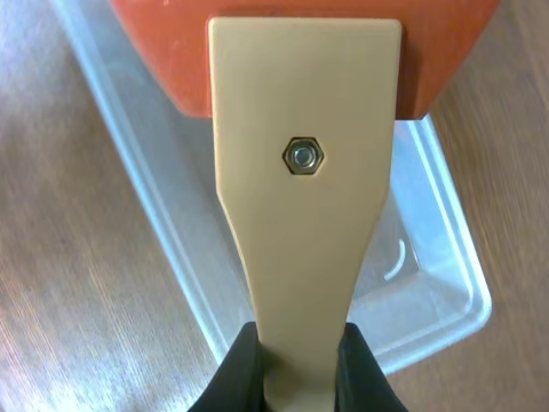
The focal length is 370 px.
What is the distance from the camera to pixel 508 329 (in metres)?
0.343

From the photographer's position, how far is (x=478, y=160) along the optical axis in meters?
0.332

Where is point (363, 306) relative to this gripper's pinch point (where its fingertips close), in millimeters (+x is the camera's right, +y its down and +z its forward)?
(78, 59, 249)

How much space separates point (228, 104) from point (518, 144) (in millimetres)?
354

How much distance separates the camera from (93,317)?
0.350 metres

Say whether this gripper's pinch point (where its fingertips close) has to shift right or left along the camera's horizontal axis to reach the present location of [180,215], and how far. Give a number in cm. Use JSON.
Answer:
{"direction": "left", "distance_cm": 9.0}

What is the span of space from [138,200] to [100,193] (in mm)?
35

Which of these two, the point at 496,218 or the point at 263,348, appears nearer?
the point at 263,348

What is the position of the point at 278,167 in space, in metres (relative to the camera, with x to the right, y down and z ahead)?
(0.001, -0.007, 0.072)

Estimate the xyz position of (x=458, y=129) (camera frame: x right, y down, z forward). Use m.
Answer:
(0.169, -0.070, 0.330)

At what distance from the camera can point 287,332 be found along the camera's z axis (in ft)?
0.273

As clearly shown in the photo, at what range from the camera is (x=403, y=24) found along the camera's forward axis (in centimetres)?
6.5

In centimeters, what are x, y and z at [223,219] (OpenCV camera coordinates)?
(-4.5, 1.2, 33.9)

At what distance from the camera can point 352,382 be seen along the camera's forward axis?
0.064m

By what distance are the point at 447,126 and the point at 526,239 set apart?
0.435 ft

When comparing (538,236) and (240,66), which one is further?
(538,236)

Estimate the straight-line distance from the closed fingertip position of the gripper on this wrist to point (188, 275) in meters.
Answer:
0.163

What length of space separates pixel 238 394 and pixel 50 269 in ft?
1.132

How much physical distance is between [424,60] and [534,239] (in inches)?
13.86

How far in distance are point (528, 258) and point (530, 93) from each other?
0.155 m

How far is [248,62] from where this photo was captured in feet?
0.221

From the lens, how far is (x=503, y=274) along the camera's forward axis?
339 mm

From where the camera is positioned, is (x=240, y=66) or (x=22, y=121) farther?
(x=22, y=121)

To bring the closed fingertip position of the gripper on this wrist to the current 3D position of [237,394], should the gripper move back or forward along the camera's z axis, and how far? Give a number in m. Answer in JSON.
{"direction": "back", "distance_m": 0.031}

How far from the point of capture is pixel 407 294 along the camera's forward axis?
1.122 ft
